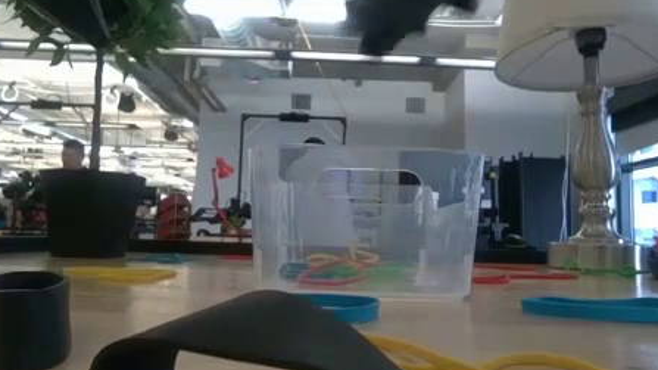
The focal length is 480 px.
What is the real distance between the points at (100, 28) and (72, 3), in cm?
2.2
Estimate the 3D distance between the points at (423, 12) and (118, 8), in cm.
27.2
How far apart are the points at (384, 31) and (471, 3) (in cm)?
9.7
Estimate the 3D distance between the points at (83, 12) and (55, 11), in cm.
1.7
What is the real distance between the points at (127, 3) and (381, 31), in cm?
25.1
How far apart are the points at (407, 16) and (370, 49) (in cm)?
2.8
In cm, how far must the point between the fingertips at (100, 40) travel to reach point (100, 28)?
0.8
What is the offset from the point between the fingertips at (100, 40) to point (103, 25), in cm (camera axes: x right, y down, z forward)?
0.1, -1.1, 0.3
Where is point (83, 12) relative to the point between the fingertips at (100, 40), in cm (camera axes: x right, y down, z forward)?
-0.8, -1.6, -0.7
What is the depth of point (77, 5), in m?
0.308
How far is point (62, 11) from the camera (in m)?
0.307
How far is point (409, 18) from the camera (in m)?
0.287
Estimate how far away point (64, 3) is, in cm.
30.7
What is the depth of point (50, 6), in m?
0.305
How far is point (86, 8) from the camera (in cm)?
30.9
